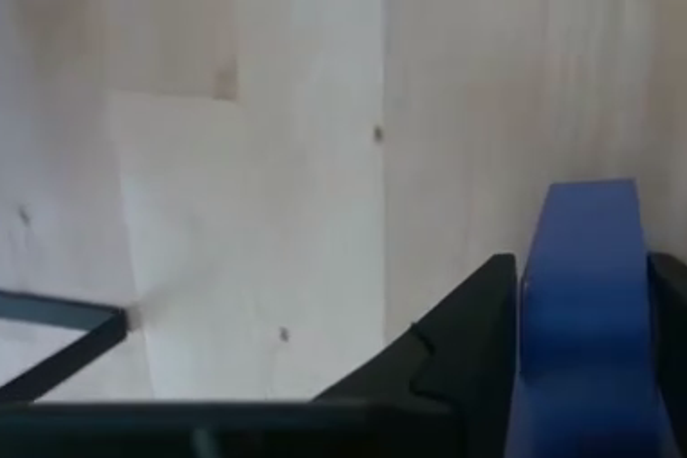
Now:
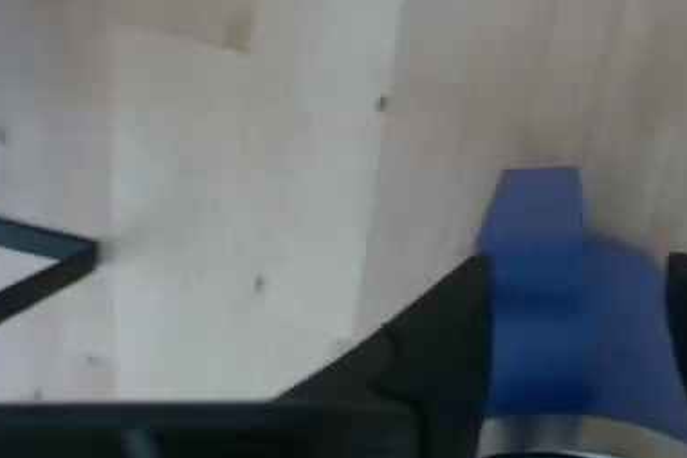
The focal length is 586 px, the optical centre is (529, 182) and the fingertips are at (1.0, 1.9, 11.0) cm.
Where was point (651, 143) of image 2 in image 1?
[674, 141]
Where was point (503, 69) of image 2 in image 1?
[500, 81]
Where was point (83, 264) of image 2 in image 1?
[115, 332]
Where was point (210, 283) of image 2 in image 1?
[236, 340]
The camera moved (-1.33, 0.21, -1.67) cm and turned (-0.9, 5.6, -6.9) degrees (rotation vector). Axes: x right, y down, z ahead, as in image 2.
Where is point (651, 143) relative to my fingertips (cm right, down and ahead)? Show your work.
Same point in image 1: (674, 141)
Lens distortion: small
Without the rotation = (674, 141) rotated by (0.9, -5.6, 6.9) degrees = (619, 147)
Parallax in x = 619 - 651 = -32 px
Pixels from centre = 619 - 529 = 90 px
Depth = (focal length * move right - pixels from centre * move ahead) / parallax = (586 * (-1.33) - 90 * (-1.67)) / (-32) = (-779.38 - (-150.3)) / (-32) = -629.08 / (-32) = 19.7 cm
Right of the camera = (x - centre x) * depth / focal length = (651 - 529) * 19.7 / 586 = 4.1 cm
Down from the camera = (y - centre y) * depth / focal length = (143 - 182) * 19.7 / 586 = -1.3 cm
Offset = (right, down, depth) - fingertips = (4.1, -1.3, 19.7) - (1.0, 1.9, 11.0) = (3.1, -3.2, 8.7) cm
Would closing now pinch that exact spot? no
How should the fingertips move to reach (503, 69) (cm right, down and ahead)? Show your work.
Same point in image 1: (500, 81)
Lens distortion: small
Without the rotation = (500, 81) rotated by (0.9, -5.6, 6.9) degrees = (455, 64)
Parallax in x = 455 - 503 = -48 px
Pixels from centre = 455 - 529 = -74 px
Depth = (focal length * move right - pixels from centre * move ahead) / parallax = (586 * (-1.33) - (-74) * (-1.67)) / (-48) = (-779.38 - 123.58) / (-48) = -902.96 / (-48) = 18.8 cm
Right of the camera = (x - centre x) * depth / focal length = (503 - 529) * 18.8 / 586 = -0.8 cm
Down from the camera = (y - centre y) * depth / focal length = (69 - 182) * 18.8 / 586 = -3.6 cm
Offset = (right, down, depth) - fingertips = (-0.8, -3.6, 18.8) - (1.0, 1.9, 11.0) = (-1.8, -5.5, 7.8) cm
Would closing now pinch that exact spot? no
